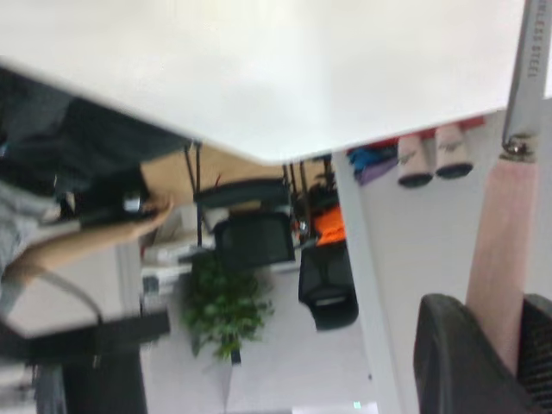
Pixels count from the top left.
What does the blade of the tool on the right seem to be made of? It seems to be made of stainless steel.
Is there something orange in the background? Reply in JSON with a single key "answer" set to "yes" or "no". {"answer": "yes"}
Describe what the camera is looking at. A white surface fills the top of the view, and at the right a utensil is held by dark gripper fingers. Beyond the surface is a blurry room with a pale floor, dark furniture, a leafy green plant and various items in the background.
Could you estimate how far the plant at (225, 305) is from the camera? 314.6cm
